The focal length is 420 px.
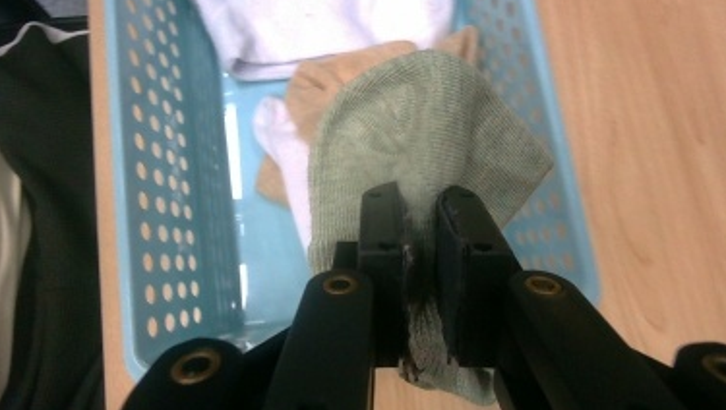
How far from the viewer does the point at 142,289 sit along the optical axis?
19.4cm

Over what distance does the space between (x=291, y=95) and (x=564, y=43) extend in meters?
0.20

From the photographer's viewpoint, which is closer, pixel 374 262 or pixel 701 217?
pixel 374 262

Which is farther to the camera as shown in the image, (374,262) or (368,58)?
(368,58)

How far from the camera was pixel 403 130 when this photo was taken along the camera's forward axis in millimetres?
113

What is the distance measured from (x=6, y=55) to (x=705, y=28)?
0.51 m

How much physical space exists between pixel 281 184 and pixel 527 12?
0.17 m

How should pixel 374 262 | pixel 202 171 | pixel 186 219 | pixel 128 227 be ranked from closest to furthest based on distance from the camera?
pixel 374 262 → pixel 128 227 → pixel 186 219 → pixel 202 171

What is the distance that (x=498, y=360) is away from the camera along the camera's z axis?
0.08 meters

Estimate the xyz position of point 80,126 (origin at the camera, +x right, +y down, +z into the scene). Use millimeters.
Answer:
(-200, -55, 301)

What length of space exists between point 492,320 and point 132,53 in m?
0.22

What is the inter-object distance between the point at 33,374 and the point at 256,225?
17.6 centimetres

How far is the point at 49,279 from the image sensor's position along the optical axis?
0.28m

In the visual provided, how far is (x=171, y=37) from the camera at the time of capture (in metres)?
0.26

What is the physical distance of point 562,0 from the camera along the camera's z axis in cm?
30.2

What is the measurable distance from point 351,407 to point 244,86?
26.9cm

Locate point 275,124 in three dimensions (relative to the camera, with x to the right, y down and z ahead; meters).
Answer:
(-0.054, -0.050, 0.264)

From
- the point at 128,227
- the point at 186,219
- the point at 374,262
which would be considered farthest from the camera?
the point at 186,219

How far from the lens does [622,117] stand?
28.6 cm

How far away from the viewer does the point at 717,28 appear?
0.30 meters

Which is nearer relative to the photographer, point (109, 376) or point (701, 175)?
point (109, 376)

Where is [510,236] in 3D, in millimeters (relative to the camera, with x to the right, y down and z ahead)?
(93, 20, 263)

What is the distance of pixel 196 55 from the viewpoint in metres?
0.28
